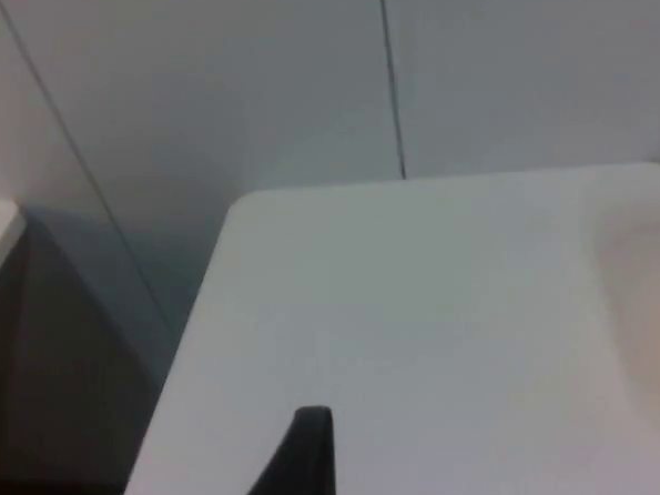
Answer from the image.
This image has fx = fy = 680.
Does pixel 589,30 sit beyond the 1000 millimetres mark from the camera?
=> no
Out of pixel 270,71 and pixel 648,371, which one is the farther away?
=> pixel 270,71
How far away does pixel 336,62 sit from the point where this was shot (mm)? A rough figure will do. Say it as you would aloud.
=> seven hundred nineteen millimetres
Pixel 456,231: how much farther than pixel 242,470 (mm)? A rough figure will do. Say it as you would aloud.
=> one hundred sixty-eight millimetres
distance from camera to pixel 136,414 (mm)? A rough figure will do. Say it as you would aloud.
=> one thousand two hundred fifteen millimetres
